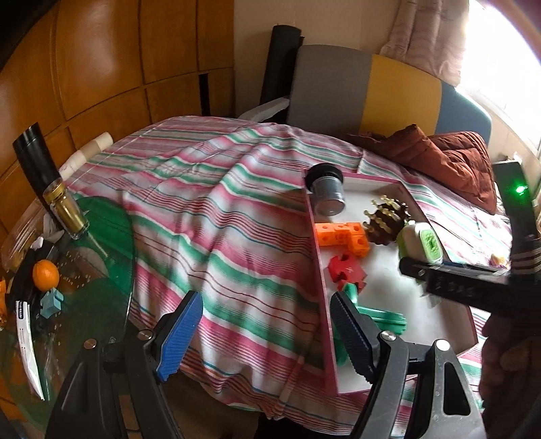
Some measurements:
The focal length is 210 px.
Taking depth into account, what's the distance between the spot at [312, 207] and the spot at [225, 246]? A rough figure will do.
5 inches
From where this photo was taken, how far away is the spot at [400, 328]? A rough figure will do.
5 inches
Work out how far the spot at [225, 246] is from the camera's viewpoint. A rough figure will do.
9 inches
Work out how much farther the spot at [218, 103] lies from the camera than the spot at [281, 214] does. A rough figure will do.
33 inches
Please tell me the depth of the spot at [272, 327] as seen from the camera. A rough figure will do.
7 inches
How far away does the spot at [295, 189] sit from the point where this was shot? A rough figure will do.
13 inches
